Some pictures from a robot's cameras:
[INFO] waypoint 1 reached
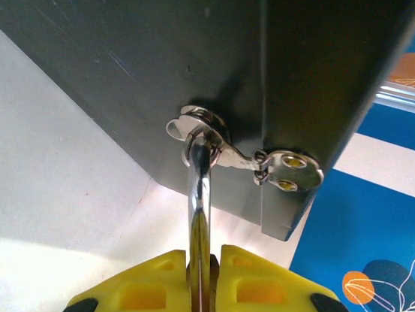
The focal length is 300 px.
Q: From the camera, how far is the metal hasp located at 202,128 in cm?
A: 7
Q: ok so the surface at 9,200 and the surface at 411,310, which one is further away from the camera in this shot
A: surface at 411,310
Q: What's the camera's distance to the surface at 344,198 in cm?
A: 67
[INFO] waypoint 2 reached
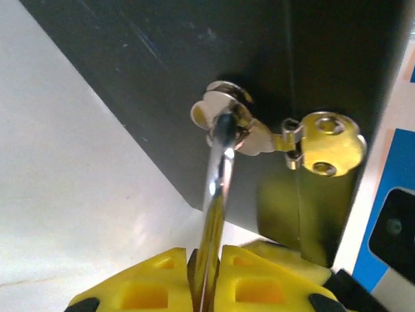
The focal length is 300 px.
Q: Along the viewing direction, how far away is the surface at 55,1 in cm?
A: 7
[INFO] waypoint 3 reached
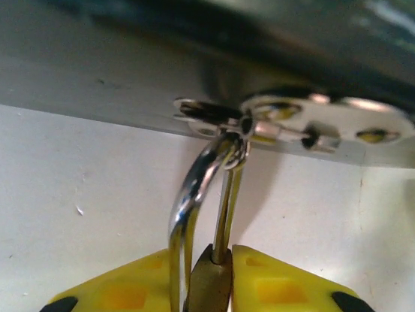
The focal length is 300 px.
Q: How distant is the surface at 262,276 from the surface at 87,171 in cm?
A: 6
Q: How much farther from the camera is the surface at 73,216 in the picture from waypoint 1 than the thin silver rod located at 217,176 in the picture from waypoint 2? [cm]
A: 6
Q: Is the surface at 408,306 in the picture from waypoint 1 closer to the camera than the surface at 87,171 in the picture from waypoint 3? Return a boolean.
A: false
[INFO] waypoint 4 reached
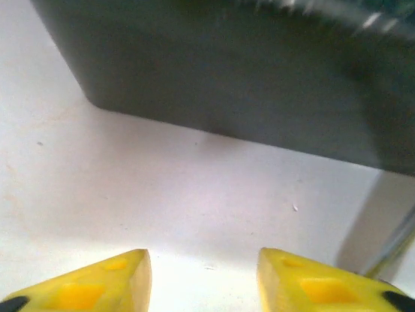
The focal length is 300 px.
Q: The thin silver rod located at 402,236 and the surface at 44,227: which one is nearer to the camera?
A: surface at 44,227
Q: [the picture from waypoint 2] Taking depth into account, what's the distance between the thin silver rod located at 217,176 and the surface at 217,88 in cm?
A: 2
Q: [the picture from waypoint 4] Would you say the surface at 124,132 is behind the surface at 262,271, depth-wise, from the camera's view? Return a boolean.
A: true
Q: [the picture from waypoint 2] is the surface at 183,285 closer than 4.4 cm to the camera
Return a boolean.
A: false
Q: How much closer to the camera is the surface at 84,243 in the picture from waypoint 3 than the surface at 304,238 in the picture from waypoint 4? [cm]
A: 4
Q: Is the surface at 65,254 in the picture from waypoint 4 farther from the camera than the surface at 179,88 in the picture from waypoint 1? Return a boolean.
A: true
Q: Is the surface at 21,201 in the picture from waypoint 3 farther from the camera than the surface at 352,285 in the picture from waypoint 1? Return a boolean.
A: false
